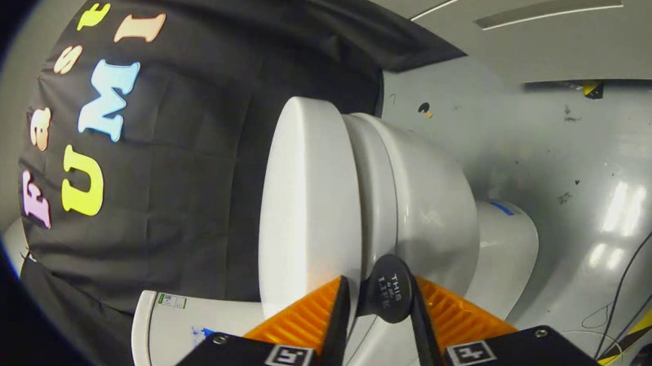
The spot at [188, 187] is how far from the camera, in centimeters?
104.4cm
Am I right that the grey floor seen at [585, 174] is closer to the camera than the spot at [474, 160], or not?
yep
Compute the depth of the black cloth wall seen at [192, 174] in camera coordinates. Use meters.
1.045m
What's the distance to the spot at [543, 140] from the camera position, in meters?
0.416m
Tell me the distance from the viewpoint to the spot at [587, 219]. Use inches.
11.8in
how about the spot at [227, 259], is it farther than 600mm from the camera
yep
